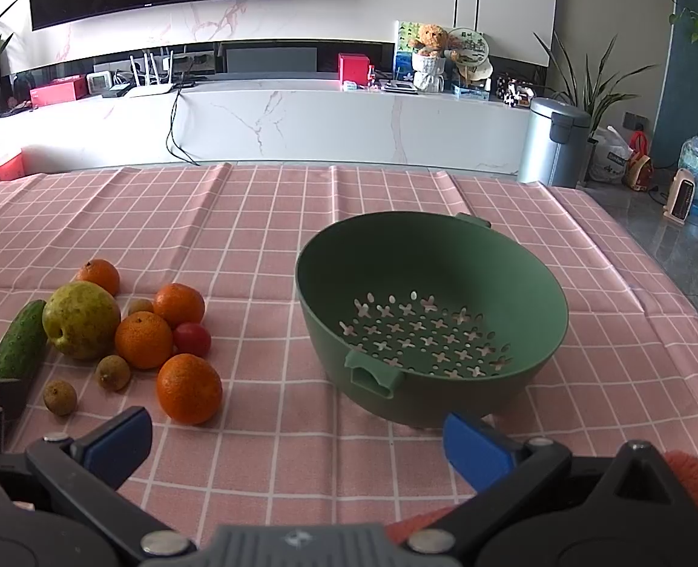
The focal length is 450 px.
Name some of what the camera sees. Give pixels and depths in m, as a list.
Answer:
- colander [431, 314]: 0.384 m

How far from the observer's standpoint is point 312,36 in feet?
5.651

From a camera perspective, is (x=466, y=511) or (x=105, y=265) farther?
(x=105, y=265)

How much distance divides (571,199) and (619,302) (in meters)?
0.275

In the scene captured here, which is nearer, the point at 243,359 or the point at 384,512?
the point at 384,512

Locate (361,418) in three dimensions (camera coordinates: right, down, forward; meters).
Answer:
(0.009, 0.089, 0.293)

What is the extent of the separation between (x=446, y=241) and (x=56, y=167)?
6.412ft

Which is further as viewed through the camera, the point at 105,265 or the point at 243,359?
the point at 105,265

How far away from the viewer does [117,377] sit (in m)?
0.285

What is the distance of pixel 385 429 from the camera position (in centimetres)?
28.7

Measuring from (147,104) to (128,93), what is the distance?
0.465 ft

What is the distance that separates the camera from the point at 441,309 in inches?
15.23

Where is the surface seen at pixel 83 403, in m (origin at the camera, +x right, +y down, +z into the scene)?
(-0.189, 0.086, 0.276)

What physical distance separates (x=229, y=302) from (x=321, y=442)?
0.163 m

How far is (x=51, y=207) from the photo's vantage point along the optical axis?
1.743 feet

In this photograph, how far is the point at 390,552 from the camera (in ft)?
0.175

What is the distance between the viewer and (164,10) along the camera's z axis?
1575mm

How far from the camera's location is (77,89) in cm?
164.6
